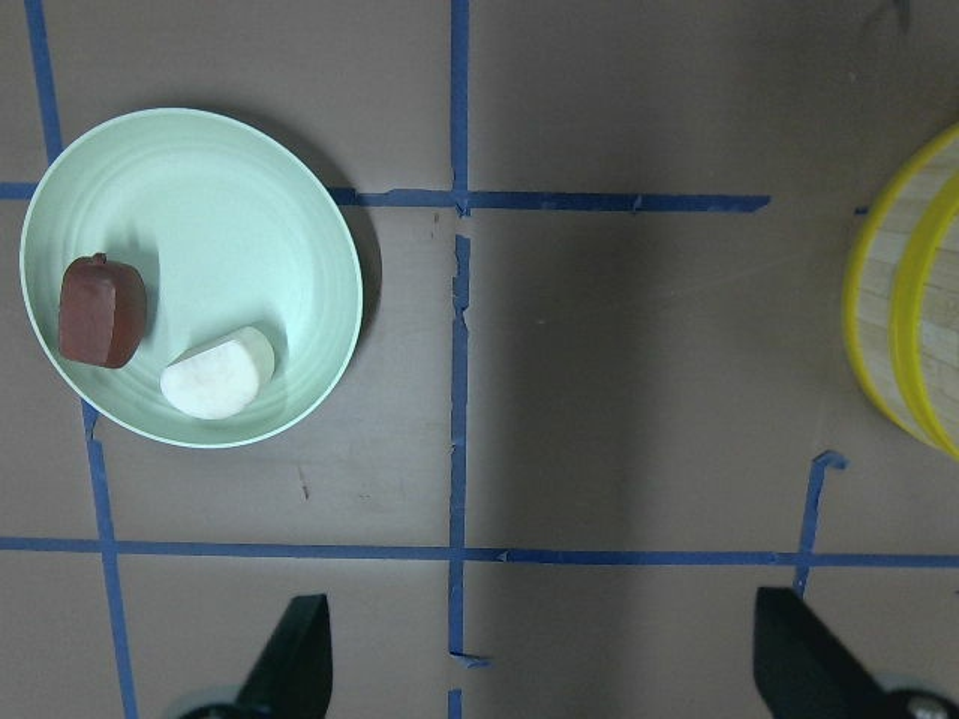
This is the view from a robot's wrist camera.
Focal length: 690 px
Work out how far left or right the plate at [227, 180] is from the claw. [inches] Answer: 6.5 inches to the left
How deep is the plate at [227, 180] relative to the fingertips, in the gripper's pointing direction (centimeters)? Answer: 26.4 centimeters
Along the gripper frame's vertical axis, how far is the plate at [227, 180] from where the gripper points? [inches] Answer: 5.3 inches up
